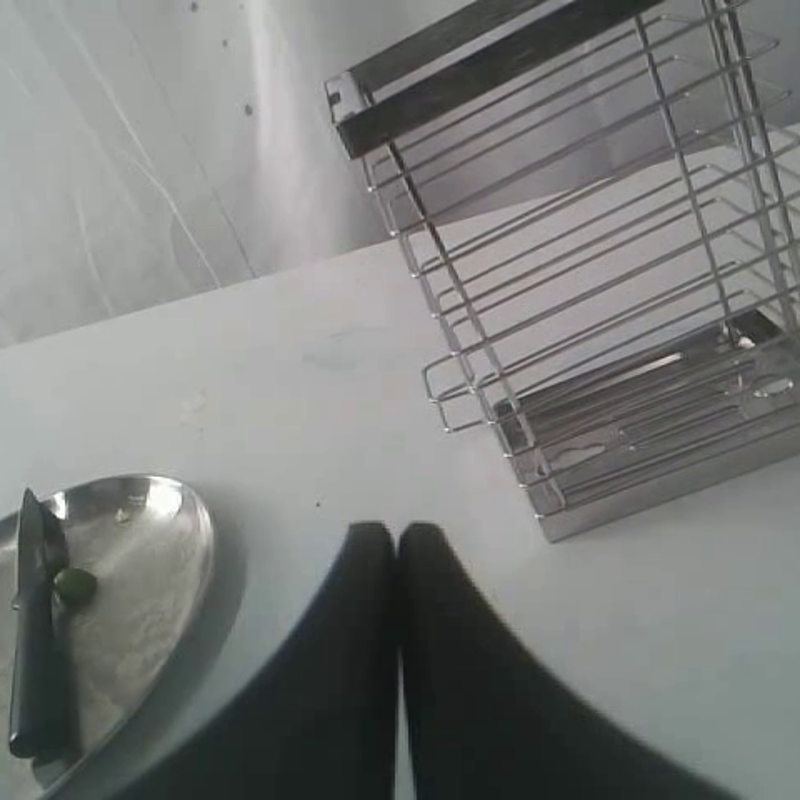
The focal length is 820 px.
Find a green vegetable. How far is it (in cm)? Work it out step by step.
Location: (75, 584)
Opposite edges: (55, 578), (92, 596)
Size in the image = √((92 − 55)² + (596 − 578)²) = 41 px
Physical size ≈ 2.5 cm
Distance from the camera = focal length × physical size ÷ size in the image = 820 × 2.5 ÷ 41 = 50.0 cm
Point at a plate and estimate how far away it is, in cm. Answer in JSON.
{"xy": [139, 529], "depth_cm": 52.7}
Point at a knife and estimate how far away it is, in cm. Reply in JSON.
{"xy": [42, 725], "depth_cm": 39.3}
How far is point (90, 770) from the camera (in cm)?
37.6
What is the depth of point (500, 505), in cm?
43.2
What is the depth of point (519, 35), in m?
0.283
